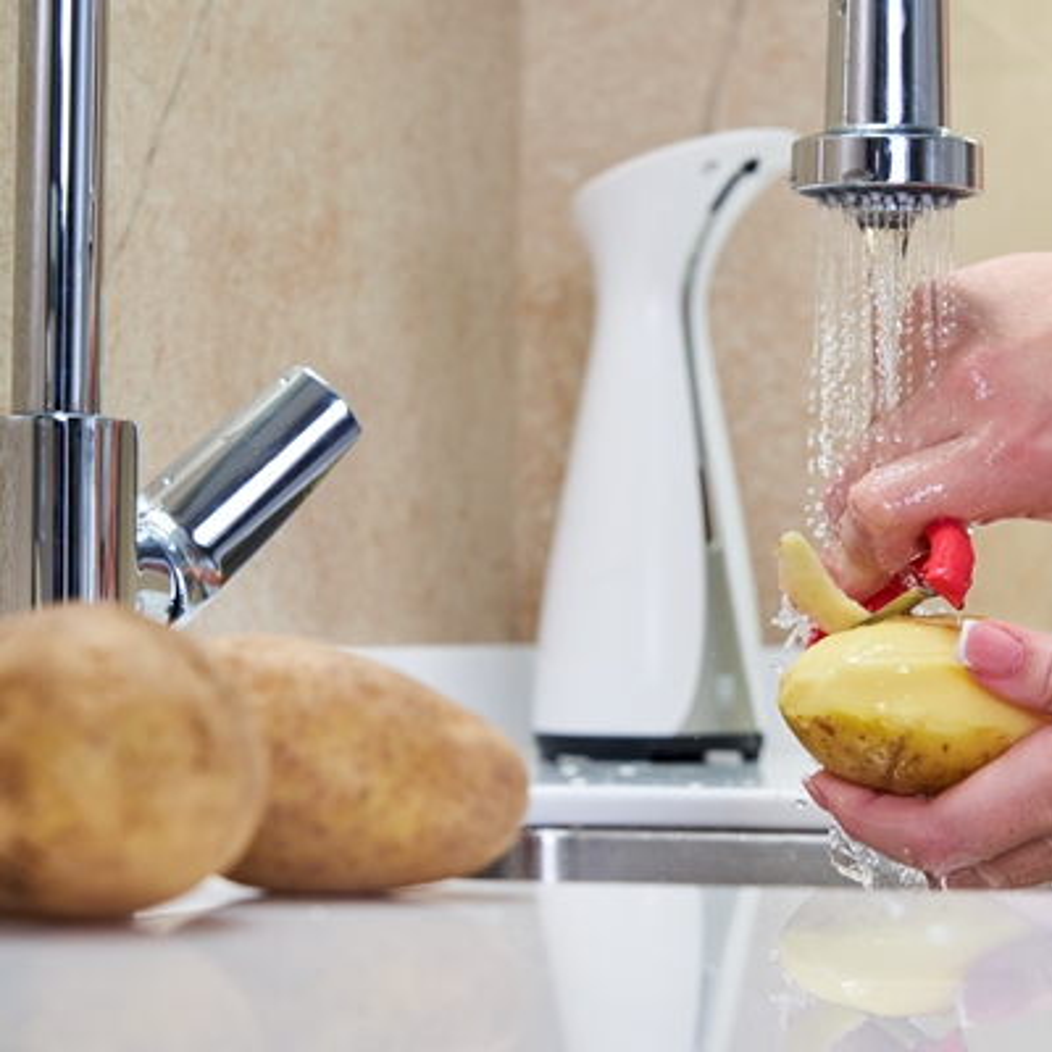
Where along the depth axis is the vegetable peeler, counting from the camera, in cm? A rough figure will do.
Approximately 96 cm
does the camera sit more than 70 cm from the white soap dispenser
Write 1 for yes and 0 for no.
1
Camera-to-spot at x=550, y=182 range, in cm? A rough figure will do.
Approximately 162 cm
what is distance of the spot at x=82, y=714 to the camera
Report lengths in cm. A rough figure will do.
Approximately 57 cm
